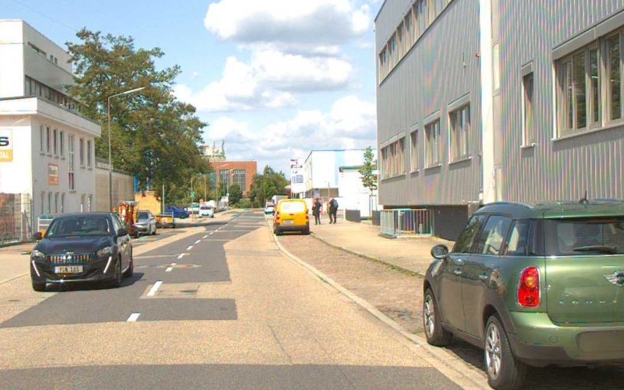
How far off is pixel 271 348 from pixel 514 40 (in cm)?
1505

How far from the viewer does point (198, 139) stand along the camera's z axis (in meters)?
78.0

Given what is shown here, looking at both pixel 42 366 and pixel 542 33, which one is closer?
pixel 42 366

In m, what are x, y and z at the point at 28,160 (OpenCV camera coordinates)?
(-12.88, -1.49, 41.97)

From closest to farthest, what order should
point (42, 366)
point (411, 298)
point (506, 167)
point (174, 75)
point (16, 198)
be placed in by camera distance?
point (42, 366)
point (411, 298)
point (506, 167)
point (16, 198)
point (174, 75)

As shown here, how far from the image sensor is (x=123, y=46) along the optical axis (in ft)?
249

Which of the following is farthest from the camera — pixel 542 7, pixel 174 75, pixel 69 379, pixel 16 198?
pixel 174 75

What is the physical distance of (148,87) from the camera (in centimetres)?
7063

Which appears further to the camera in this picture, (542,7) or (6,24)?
(6,24)

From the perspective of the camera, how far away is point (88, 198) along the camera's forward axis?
2127 inches

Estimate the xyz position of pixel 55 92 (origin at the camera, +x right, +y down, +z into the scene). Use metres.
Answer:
(-20.09, -7.66, 72.62)

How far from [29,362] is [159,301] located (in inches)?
223

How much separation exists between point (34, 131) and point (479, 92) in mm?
23755

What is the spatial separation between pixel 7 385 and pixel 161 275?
1316cm

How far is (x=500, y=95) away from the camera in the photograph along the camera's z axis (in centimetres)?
2479

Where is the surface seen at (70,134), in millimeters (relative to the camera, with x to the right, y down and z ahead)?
(-13003, -3110, 49812)

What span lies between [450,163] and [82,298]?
17.4 m

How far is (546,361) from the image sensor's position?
7.79 meters

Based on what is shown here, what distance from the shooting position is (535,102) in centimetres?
2172

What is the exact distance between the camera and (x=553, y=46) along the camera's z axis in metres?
20.1

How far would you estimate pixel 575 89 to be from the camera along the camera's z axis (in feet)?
63.2

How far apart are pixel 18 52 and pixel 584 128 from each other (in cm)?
5130

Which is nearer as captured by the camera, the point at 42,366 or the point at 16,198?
the point at 42,366
